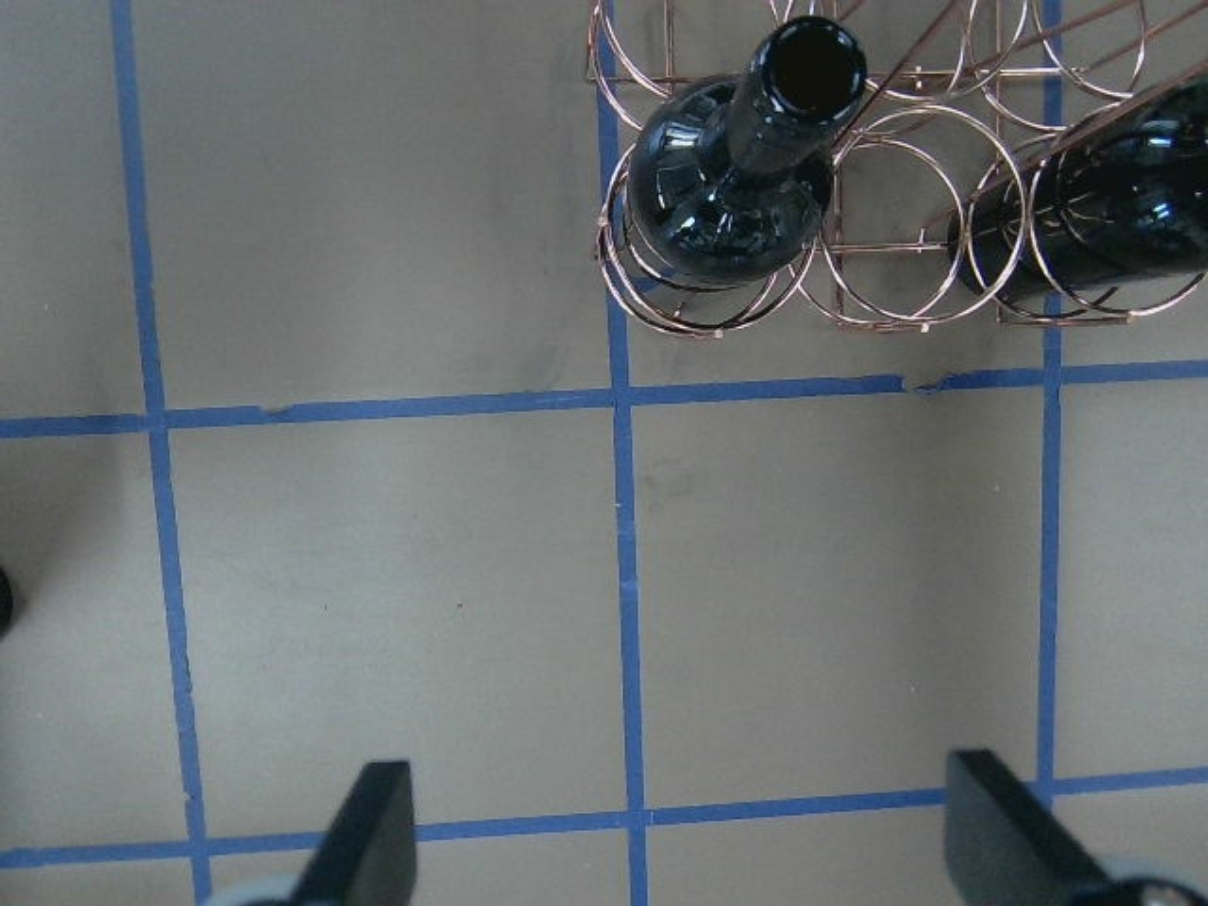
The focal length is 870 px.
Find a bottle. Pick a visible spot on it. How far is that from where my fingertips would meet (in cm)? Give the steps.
Where the fingertips would meet: pixel (674, 774), depth ~ 16.0 cm
Bottle: pixel (727, 193), depth ~ 27.9 cm
Forward = object depth - fingertip depth = 27.9 - 16.0 = 11.9 cm
Right of the fingertips ~ 2.5 cm
Down from the fingertips ~ -14.1 cm
Distance = sqrt(forward**2 + right**2 + down**2) = sqrt(11.9**2 + 2.5**2 + (-14.1)**2) = 18.6 cm
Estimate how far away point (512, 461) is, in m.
0.469
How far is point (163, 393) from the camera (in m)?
0.457
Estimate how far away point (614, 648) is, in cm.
48.4
